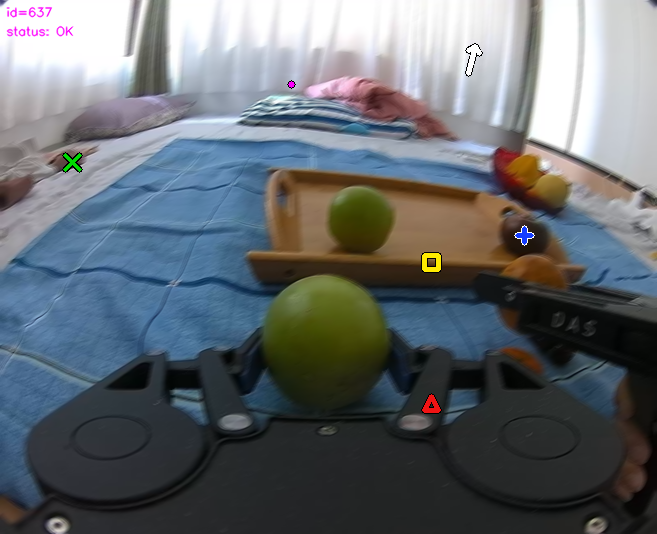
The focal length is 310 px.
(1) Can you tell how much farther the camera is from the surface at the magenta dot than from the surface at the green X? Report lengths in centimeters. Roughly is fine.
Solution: Around 95cm.
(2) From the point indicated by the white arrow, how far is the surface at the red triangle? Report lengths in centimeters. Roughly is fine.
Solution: Around 207cm.
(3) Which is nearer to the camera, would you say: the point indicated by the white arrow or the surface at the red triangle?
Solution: The surface at the red triangle.
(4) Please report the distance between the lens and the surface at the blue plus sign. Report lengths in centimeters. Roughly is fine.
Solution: Around 30cm.
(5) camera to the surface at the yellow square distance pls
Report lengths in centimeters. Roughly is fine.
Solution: Around 24cm.
